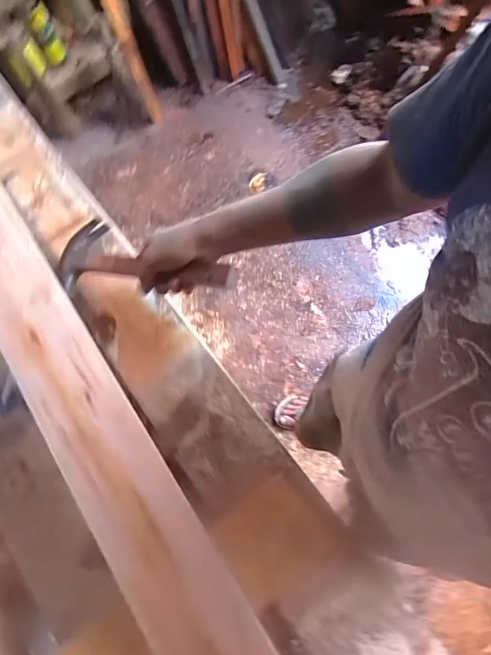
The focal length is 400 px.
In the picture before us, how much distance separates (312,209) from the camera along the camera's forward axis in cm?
45.4

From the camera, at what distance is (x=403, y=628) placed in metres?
0.457

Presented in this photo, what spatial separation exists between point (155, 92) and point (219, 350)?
3.665 ft

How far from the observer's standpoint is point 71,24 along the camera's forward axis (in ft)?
5.143

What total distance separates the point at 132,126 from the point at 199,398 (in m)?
1.596

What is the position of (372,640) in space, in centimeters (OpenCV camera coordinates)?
(14.3, 35.2, 45.2)

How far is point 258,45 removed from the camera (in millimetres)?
1706

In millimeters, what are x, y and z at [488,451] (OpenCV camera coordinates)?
(153, 78, 254)

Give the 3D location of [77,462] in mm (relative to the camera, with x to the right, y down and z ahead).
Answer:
(-183, 147, 437)

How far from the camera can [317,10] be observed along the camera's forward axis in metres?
2.068

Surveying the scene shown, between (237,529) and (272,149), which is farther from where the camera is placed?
(272,149)

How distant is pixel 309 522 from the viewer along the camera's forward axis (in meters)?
0.466

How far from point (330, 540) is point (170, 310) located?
36.1 cm

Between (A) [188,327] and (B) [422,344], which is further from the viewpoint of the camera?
(A) [188,327]

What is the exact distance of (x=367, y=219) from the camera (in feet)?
1.491

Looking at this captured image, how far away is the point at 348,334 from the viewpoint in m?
1.430

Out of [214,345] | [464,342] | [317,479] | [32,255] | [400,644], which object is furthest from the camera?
[214,345]

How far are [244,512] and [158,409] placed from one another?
16.8 centimetres

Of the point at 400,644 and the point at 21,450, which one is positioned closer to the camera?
the point at 400,644

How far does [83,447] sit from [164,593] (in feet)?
0.562

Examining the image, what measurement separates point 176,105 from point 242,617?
5.996 feet

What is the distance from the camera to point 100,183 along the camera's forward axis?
1546mm

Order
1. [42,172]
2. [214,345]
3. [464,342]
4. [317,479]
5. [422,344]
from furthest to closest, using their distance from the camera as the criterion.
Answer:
1. [214,345]
2. [317,479]
3. [42,172]
4. [422,344]
5. [464,342]
